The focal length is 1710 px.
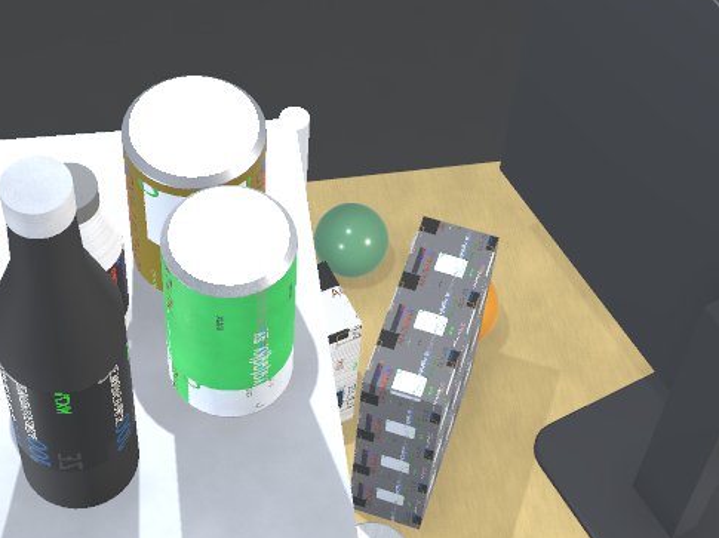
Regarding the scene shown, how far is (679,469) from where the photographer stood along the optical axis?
4.357 ft

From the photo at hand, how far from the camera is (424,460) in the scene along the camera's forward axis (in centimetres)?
130.0

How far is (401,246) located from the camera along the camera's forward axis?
5.103 feet

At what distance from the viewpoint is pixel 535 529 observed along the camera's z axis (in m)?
1.401

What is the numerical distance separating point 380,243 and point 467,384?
5.69 inches

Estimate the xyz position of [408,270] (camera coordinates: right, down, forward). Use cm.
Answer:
(3.7, 0.1, 129.4)

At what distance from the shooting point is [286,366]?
2.905 feet

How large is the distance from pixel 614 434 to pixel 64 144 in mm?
631

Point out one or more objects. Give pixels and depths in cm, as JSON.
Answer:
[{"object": "monitor", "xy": [718, 285], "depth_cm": 122.0}]

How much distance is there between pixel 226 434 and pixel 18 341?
176 millimetres

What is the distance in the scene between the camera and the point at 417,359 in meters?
1.249

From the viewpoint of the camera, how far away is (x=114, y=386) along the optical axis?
788 mm

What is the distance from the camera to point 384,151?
2.728 m

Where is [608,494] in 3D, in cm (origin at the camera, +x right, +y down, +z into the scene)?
(20.5, 18.6, 141.2)
